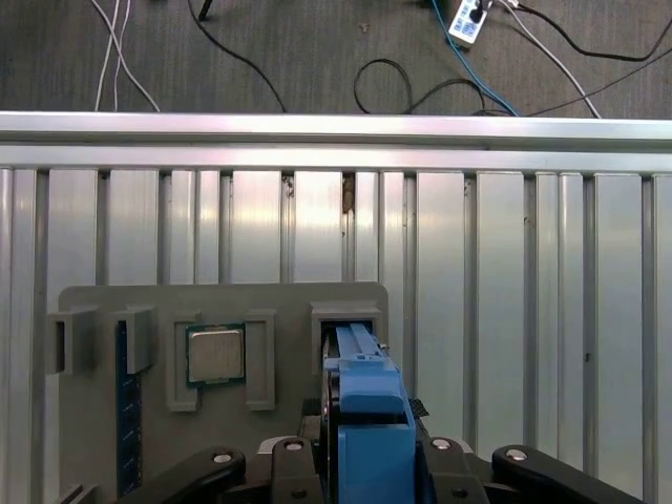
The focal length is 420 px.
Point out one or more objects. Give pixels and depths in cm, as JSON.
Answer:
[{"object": "disk", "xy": [369, 411], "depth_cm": 12.2}, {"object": "holder", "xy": [282, 306], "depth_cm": 26.0}, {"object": "blue memory strip", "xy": [127, 419], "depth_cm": 24.3}, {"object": "small square chip", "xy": [215, 354], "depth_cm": 25.0}]

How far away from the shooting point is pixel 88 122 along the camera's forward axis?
0.880 ft

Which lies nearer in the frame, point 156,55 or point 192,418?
point 192,418

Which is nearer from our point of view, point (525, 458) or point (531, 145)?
point (525, 458)

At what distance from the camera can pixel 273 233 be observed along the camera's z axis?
27.1cm

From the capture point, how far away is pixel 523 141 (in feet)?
0.904

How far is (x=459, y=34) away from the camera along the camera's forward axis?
1116 mm

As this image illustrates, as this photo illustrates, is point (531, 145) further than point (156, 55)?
No

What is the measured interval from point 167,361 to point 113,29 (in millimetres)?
1209

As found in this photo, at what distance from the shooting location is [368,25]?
1126 millimetres

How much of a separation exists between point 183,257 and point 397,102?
3.258 feet

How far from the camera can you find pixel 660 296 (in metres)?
0.274

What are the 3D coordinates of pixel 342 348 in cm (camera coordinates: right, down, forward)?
(0.4, 3.9, 17.7)

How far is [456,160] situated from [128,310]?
22.6cm

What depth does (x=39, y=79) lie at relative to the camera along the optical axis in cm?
111.4

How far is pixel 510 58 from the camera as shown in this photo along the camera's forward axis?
3.732 ft

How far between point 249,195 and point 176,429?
154 mm

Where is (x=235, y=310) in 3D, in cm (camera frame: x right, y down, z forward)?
(-6.1, 3.3, 26.0)
